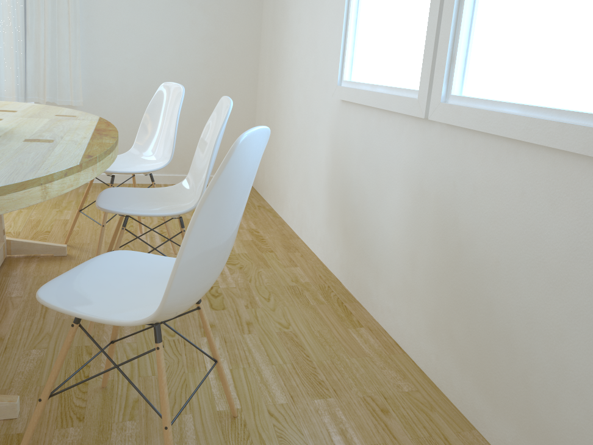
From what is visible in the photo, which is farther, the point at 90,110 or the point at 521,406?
the point at 90,110

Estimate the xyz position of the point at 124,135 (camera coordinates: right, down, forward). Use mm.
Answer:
(-1366, -694, 4268)

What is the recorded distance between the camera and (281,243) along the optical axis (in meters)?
3.24

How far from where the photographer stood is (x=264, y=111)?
425cm

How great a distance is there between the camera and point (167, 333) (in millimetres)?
2110

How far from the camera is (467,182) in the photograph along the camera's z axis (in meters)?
1.72

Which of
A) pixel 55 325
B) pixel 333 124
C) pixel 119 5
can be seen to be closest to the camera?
pixel 55 325

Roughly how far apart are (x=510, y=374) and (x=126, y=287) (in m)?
1.08

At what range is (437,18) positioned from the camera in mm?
1777

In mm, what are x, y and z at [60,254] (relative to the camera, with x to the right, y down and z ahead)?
(-1200, 163, 2767)

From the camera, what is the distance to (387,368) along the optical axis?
200 cm

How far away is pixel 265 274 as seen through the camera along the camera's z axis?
9.07 feet

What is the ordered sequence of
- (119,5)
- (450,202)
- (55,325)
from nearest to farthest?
(450,202), (55,325), (119,5)

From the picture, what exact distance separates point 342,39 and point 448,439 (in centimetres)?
181

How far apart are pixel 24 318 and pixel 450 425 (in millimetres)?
1614

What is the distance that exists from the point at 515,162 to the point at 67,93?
11.5 feet

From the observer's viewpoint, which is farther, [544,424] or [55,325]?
[55,325]

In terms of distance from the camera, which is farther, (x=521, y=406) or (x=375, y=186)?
(x=375, y=186)

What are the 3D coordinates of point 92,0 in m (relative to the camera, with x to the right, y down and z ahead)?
(-1.51, -1.64, 3.92)

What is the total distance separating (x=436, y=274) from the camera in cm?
190

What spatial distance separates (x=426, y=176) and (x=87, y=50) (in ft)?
10.2

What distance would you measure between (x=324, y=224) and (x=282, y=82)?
130cm

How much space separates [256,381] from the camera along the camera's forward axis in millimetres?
1850
